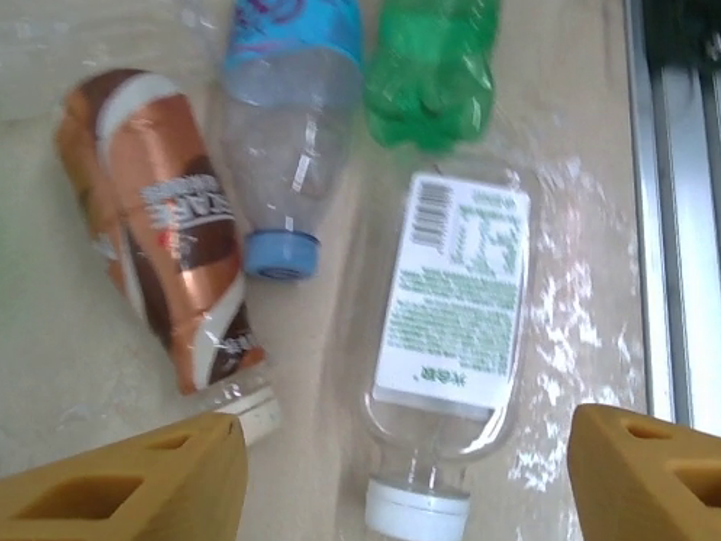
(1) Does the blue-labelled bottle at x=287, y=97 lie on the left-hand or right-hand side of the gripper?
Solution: left
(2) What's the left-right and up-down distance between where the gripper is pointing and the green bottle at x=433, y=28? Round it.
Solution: right 1 centimeter, up 4 centimeters
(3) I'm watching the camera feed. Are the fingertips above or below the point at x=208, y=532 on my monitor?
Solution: above
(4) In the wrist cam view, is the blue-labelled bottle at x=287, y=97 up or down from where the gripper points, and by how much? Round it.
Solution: up 1 centimeter
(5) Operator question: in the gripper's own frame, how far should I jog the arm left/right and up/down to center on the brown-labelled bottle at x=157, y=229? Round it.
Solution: left 10 centimeters, then down 3 centimeters
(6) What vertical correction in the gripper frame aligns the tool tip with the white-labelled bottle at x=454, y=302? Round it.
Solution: down 6 centimeters
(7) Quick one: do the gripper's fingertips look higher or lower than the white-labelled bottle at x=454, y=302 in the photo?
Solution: lower
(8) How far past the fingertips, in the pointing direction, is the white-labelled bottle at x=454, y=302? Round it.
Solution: roughly 13 centimeters
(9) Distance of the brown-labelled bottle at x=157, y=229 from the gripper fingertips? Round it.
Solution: roughly 16 centimeters
